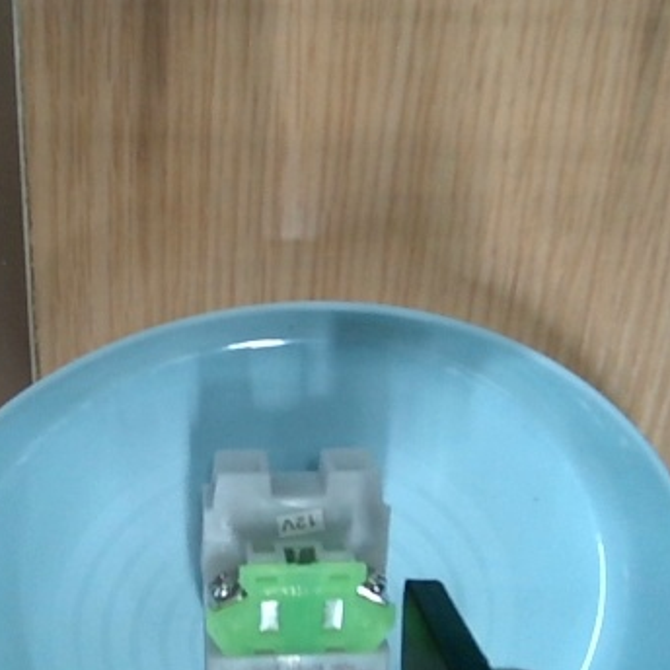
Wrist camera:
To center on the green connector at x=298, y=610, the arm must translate right.
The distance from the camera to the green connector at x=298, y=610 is 15 centimeters.
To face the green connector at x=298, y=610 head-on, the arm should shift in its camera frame up.
